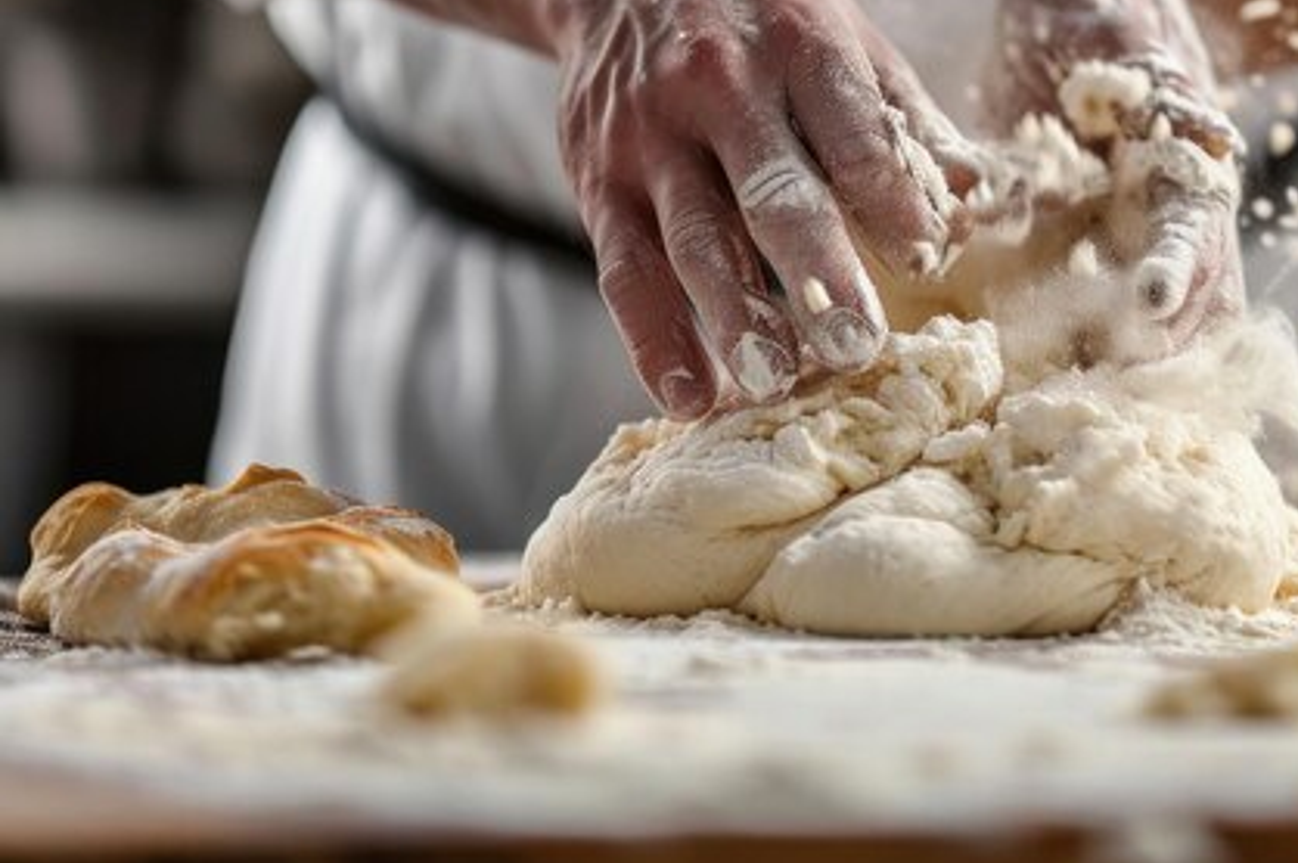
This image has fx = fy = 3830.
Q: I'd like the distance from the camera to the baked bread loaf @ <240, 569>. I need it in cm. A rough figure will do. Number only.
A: 126
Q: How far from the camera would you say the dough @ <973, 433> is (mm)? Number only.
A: 1372
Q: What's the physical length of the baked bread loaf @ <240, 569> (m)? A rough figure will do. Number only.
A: 0.14
